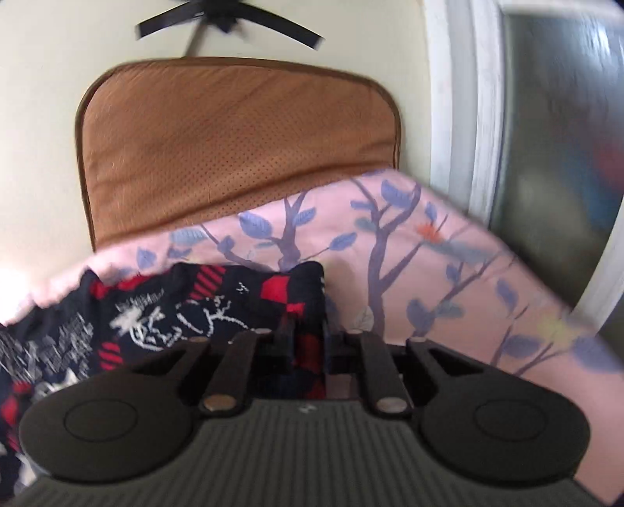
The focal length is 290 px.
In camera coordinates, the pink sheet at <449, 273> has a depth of 196 mm.
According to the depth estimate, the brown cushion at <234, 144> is 307 mm from the camera.
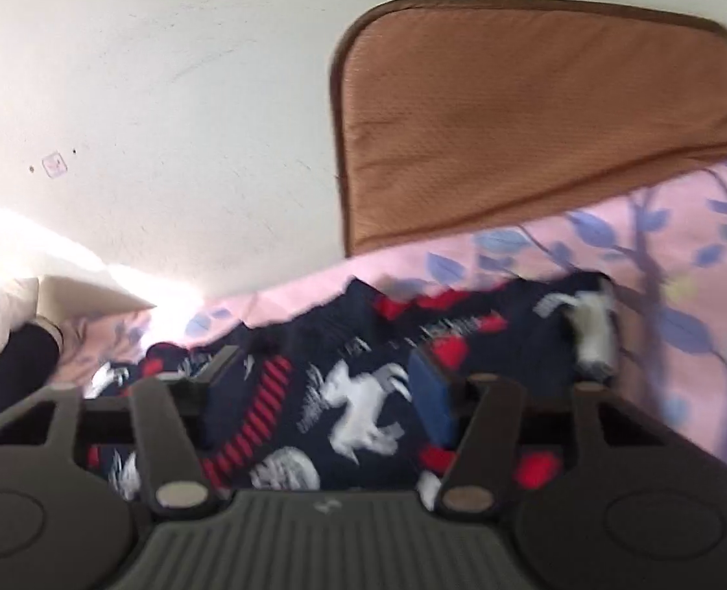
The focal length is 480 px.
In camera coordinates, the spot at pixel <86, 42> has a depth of 334 mm.
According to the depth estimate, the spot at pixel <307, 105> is 362 mm from the camera.
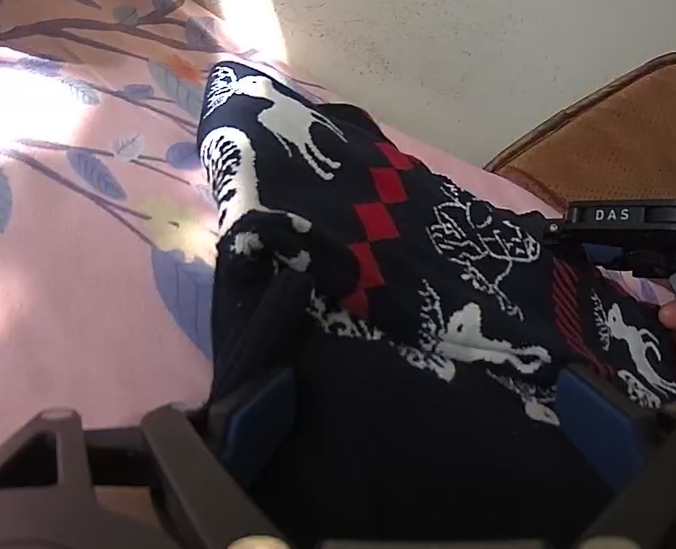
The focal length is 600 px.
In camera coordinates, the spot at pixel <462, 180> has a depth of 410 mm.
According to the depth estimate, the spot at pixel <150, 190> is 206 mm from the camera.
